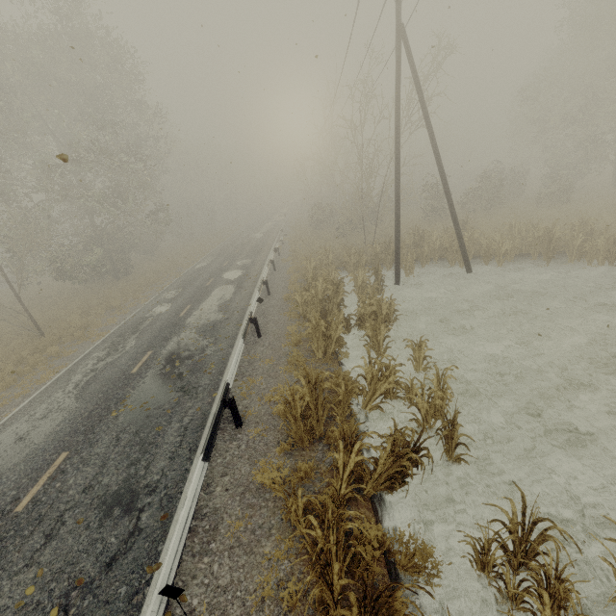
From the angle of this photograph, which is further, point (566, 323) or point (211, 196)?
point (211, 196)

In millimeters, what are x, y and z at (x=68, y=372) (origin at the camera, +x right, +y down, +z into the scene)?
(-9519, 2586, 12258)

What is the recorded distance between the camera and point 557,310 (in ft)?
38.1

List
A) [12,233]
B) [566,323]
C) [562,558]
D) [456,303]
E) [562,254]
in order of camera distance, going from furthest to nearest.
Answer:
[12,233] → [562,254] → [456,303] → [566,323] → [562,558]

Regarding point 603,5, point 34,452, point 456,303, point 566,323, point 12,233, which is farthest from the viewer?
point 603,5

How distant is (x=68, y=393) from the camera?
1069cm

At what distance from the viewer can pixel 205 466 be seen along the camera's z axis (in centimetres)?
622

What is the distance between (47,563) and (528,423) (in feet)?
33.5

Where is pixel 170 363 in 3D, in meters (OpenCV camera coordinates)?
(-5.07, 2.05, 11.38)

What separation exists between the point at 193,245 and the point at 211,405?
3448 cm

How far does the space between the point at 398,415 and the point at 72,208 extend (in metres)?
31.1

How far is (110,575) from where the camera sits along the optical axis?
5098 mm

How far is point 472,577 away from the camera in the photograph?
4918 mm

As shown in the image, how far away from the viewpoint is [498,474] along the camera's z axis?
6.39 metres

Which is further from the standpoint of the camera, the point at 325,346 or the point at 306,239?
the point at 306,239

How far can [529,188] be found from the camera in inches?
1364

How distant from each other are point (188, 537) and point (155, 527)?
2.24 ft

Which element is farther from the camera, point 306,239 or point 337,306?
point 306,239

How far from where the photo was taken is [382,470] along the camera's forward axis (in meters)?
5.38

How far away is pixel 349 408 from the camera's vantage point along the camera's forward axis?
760 centimetres
